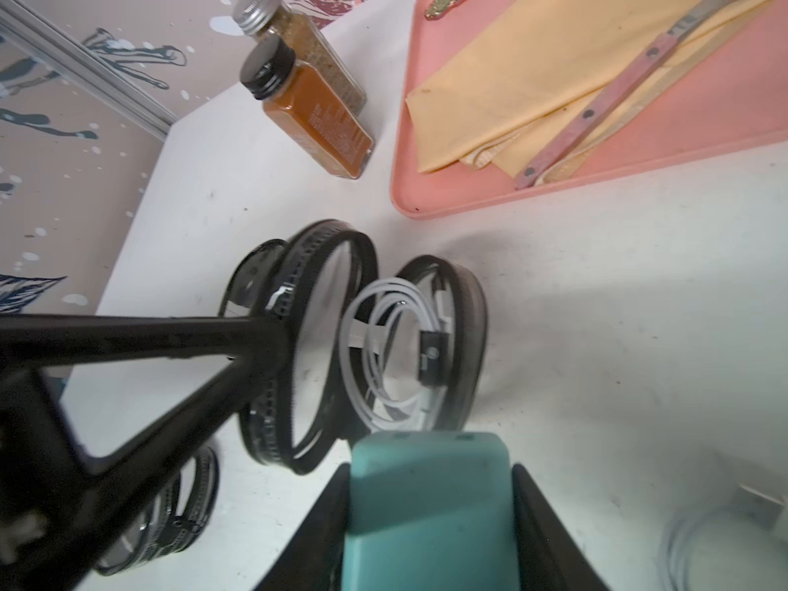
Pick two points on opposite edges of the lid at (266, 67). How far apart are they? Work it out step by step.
Physical size ≈ 4.1 cm
Edges: (247, 88), (288, 45)
Size in the image = √((288 − 247)² + (88 − 45)²) = 59 px
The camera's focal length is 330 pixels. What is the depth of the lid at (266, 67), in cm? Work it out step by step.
Depth = focal length × physical size / size in the image = 330 × 4.1 / 59 = 22.9 cm
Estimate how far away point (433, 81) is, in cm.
28.2
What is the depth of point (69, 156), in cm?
54.0
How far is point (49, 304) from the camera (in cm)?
50.6
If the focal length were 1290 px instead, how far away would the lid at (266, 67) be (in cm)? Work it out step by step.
Depth = focal length × physical size / size in the image = 1290 × 4.1 / 59 = 89.6 cm
